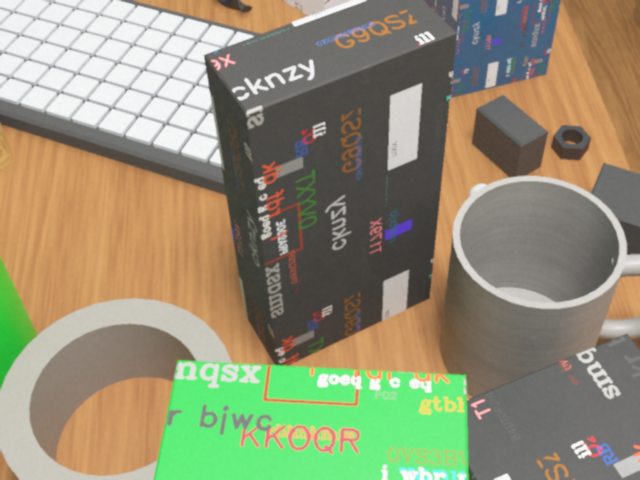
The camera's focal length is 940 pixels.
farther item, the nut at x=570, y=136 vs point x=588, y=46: point x=588, y=46
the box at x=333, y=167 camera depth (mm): 384
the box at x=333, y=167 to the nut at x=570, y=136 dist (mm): 237
